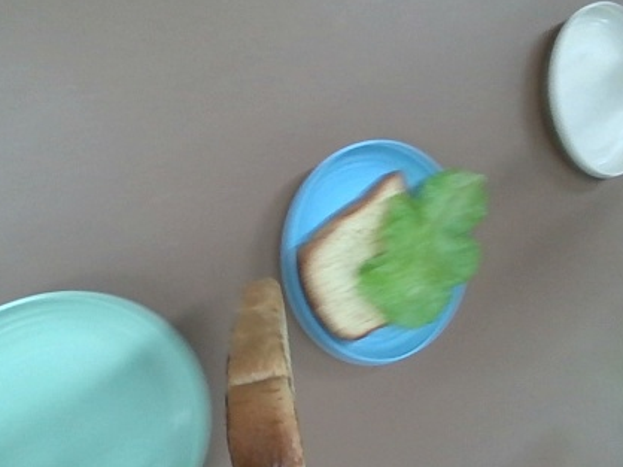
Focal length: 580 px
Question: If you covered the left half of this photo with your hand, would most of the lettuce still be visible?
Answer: yes

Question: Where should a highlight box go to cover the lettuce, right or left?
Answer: right

